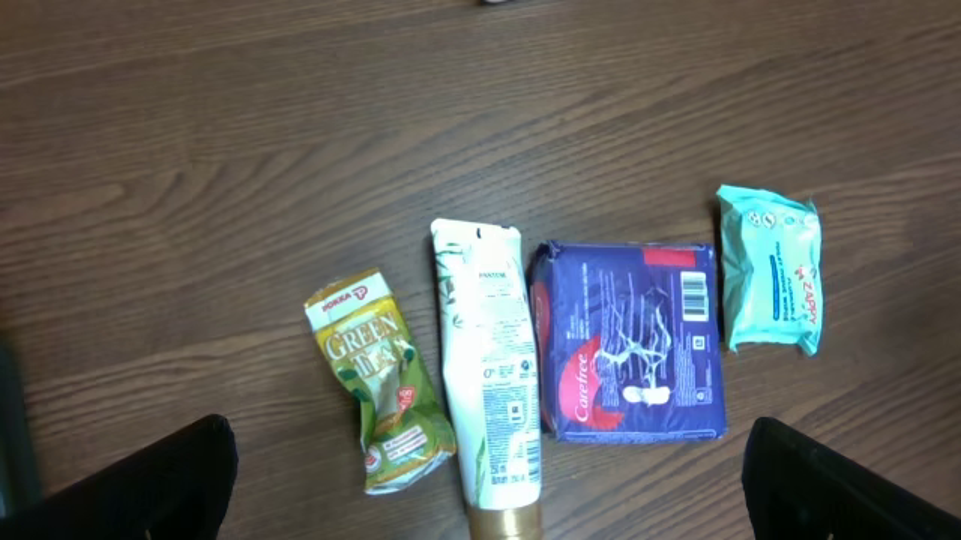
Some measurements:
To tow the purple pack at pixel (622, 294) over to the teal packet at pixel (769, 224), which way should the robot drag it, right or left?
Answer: Right.
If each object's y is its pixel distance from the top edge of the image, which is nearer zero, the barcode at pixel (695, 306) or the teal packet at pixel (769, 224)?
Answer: The teal packet.
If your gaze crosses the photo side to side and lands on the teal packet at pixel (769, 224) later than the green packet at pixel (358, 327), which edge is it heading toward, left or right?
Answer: Right.
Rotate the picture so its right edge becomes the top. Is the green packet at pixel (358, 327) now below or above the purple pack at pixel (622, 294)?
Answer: Below.
